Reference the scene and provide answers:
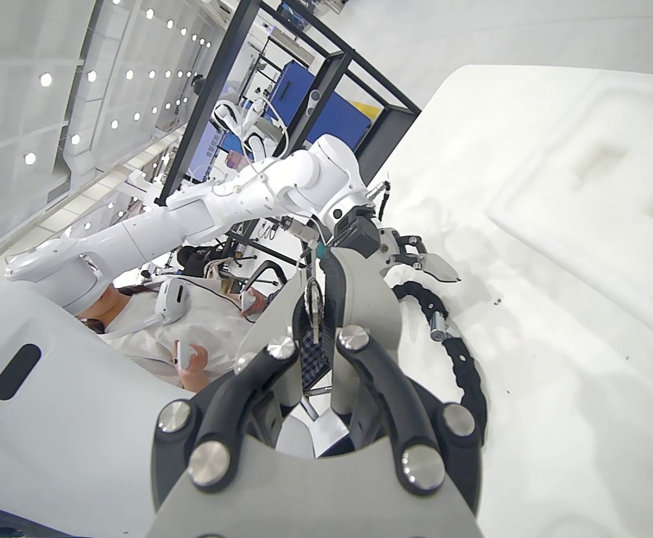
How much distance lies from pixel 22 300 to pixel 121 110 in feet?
19.680

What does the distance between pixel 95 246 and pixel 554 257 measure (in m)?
0.659

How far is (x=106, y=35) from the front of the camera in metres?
3.581

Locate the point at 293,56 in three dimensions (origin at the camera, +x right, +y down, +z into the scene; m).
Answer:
(-0.496, -3.143, 4.077)

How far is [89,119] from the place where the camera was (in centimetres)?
415.1

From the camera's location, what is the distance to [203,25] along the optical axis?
201.92 inches

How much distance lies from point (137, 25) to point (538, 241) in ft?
19.766

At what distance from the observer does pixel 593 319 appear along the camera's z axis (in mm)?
258

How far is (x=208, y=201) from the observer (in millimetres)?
489

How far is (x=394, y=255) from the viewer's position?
1.197ft

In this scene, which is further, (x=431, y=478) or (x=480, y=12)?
(x=480, y=12)

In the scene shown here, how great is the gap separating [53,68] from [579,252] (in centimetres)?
522.5

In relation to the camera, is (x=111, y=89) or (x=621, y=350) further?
(x=111, y=89)

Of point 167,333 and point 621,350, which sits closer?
point 621,350

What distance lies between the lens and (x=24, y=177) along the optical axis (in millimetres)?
3554

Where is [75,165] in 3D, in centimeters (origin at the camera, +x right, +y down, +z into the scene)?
(-403.7, -166.2, 433.7)

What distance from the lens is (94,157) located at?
4.627m
